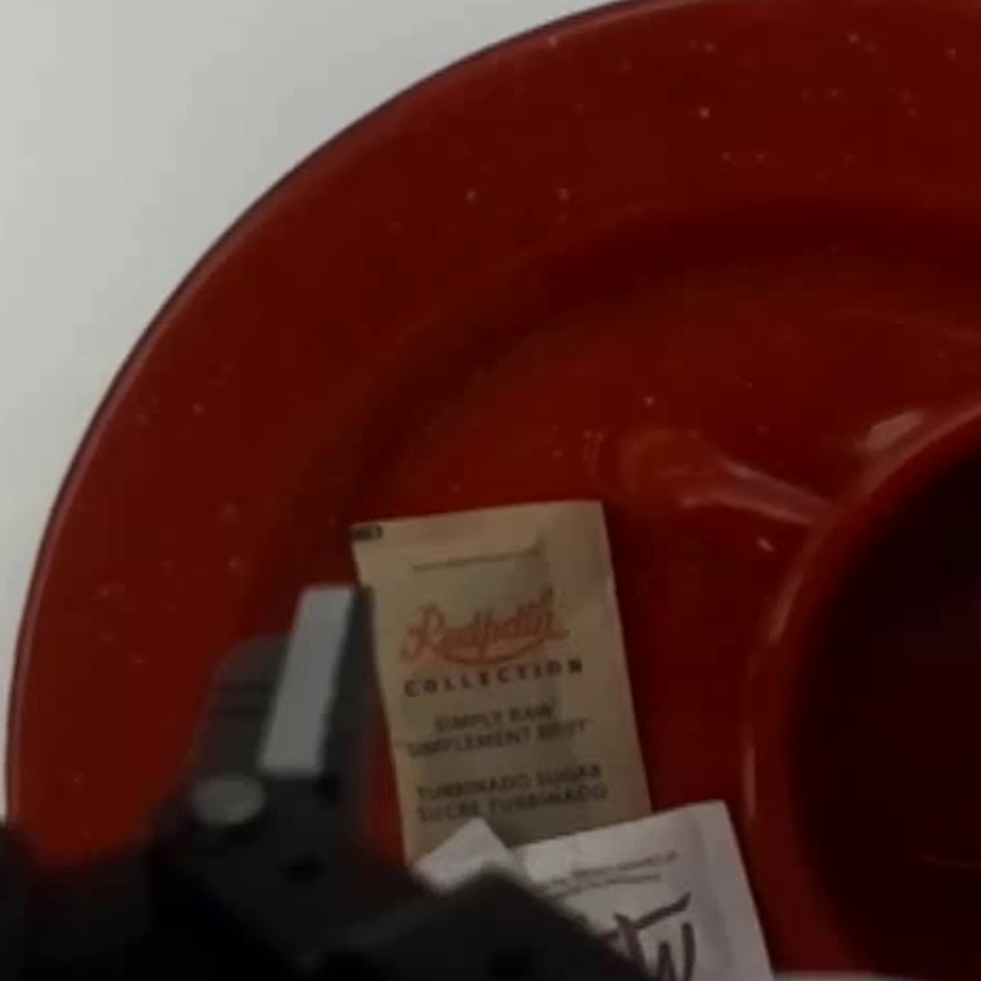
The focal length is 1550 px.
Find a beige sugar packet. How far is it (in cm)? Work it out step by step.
Pixel: (503, 664)
Edges: (475, 512), (530, 840)
Span in the image = √((530 − 475)² + (840 − 512)²) = 333 px
Physical span ≈ 5.7 cm
Distance = focal length × physical span ÷ span in the image = 1550 × 5.7 ÷ 333 = 26.5 cm
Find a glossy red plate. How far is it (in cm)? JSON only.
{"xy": [765, 204], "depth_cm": 24.5}
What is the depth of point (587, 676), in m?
0.26
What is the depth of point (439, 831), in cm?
26.8
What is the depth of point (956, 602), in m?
0.26
